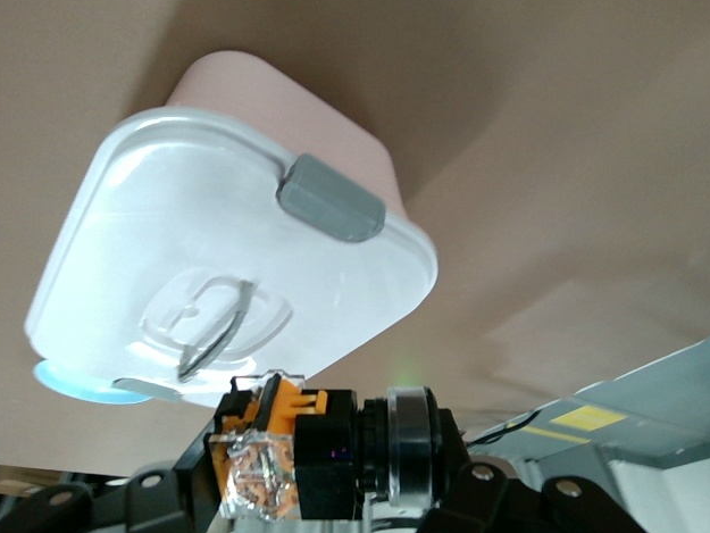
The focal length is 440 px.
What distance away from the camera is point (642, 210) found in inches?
18.80

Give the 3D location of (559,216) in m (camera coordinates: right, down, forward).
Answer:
(0.226, -0.055, 0.482)

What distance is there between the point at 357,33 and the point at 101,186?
0.21m

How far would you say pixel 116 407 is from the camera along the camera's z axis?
34.20 inches

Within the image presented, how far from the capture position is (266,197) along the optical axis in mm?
250

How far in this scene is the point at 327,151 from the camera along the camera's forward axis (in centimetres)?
30.1

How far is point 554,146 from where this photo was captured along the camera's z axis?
0.41 metres

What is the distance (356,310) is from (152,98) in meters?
0.25

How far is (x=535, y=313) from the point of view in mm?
634

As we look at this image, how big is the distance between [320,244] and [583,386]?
2.501 feet

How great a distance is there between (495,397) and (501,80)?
0.67 metres

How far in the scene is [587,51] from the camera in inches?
13.47

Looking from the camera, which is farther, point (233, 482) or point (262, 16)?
point (262, 16)

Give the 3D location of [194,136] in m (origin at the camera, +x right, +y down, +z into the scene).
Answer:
(-0.081, -0.065, 0.222)

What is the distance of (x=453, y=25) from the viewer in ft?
1.07

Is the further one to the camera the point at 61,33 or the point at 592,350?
the point at 592,350

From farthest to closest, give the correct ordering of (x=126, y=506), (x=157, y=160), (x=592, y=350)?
(x=592, y=350)
(x=157, y=160)
(x=126, y=506)

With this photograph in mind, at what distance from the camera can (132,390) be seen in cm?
43.7

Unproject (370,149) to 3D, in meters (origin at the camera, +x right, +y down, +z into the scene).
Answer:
(0.013, -0.097, 0.365)

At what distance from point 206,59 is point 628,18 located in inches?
12.47

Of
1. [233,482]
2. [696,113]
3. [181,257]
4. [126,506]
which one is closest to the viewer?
[126,506]

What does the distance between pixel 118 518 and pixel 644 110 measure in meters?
0.46

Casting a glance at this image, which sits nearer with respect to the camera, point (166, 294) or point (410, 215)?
point (166, 294)
